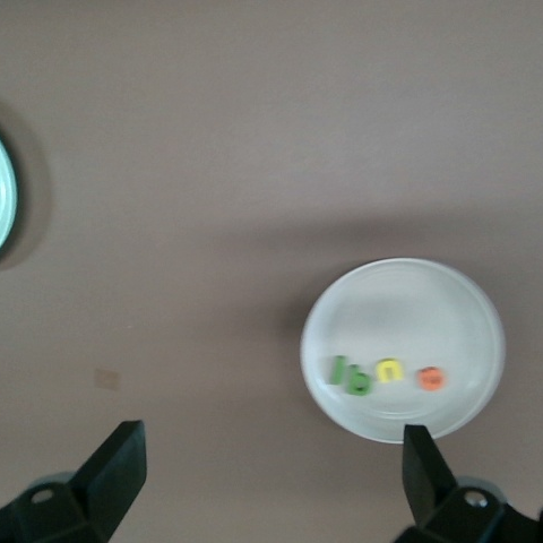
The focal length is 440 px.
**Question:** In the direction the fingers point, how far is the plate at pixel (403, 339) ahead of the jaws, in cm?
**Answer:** 29.3 cm

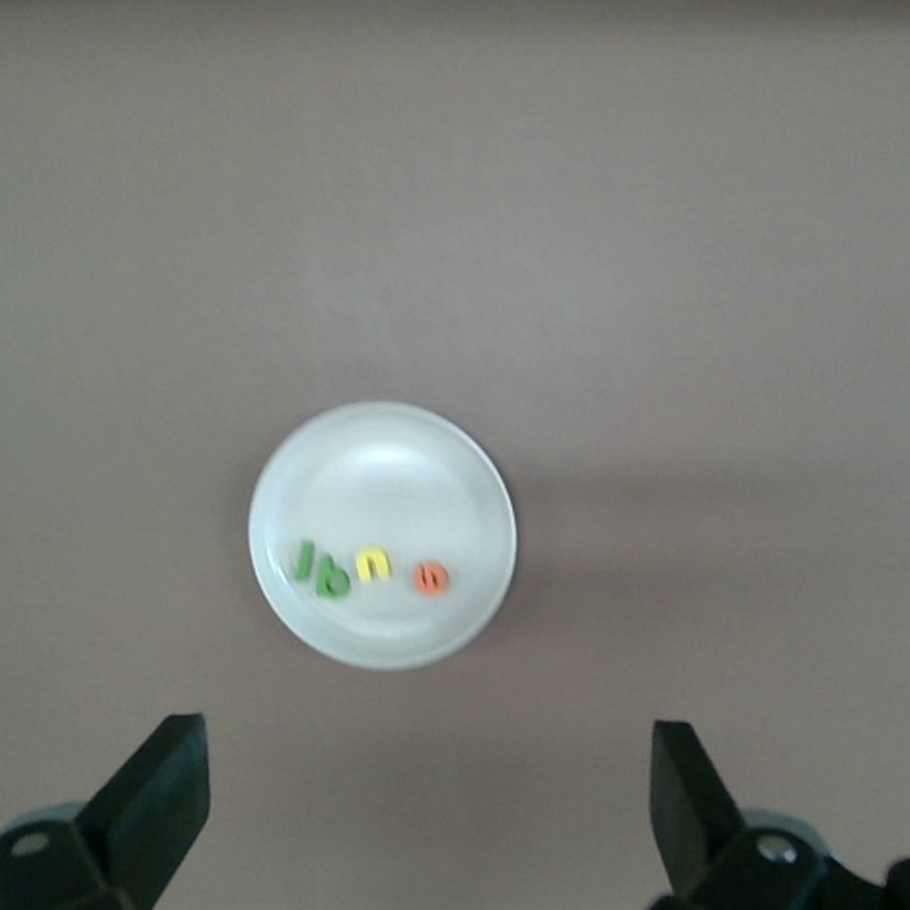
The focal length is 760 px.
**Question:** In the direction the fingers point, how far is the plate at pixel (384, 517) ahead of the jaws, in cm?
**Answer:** 41.5 cm

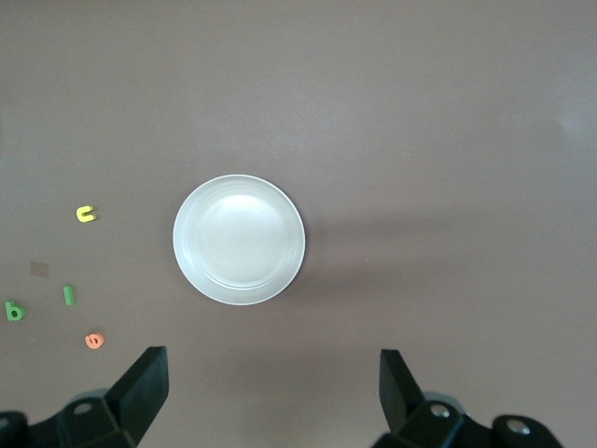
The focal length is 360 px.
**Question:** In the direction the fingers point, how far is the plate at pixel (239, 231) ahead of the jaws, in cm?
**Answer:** 39.9 cm

